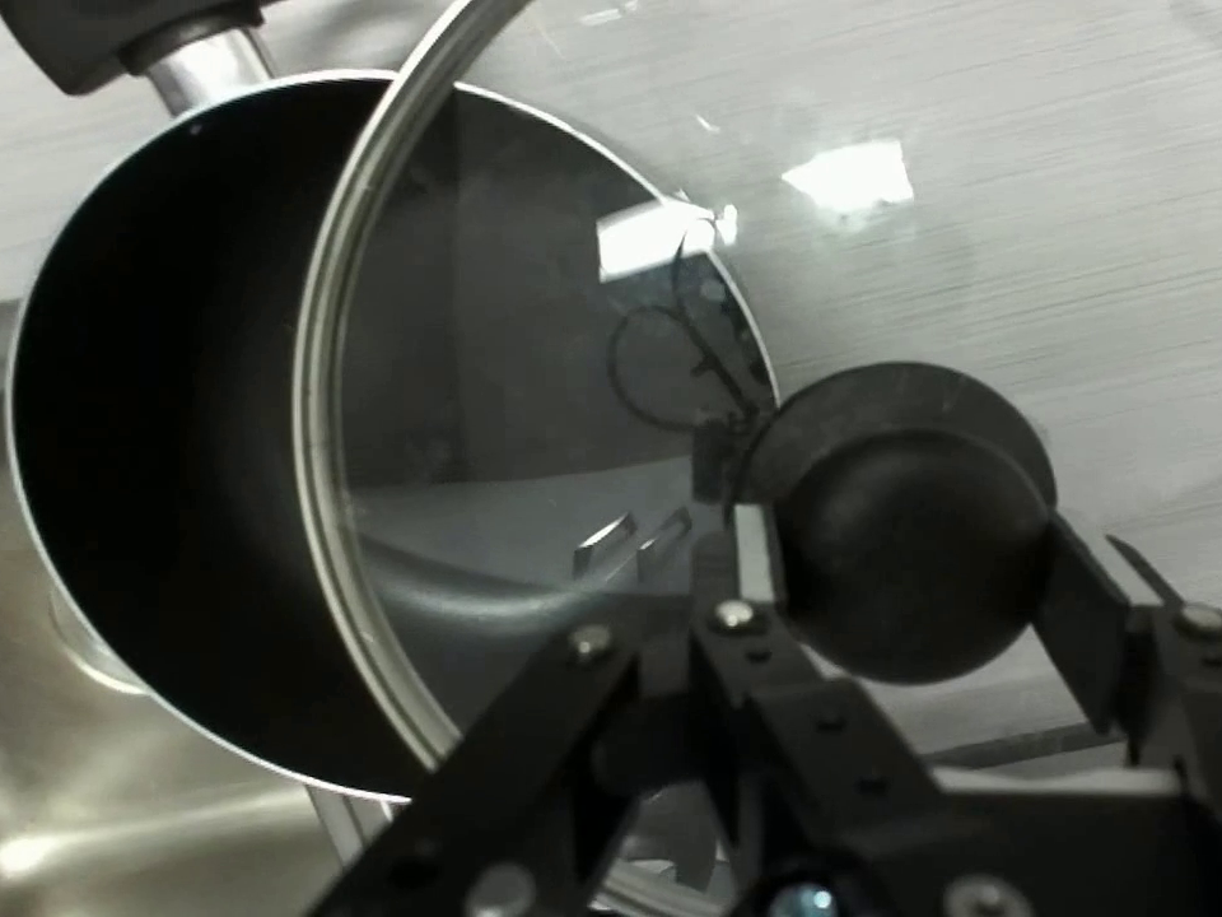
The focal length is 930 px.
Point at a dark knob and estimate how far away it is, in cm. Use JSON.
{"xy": [914, 541], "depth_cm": 15.1}
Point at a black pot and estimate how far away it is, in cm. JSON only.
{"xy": [195, 432], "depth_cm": 38.0}
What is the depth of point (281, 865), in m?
0.515
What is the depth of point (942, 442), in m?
0.154
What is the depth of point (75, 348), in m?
0.311
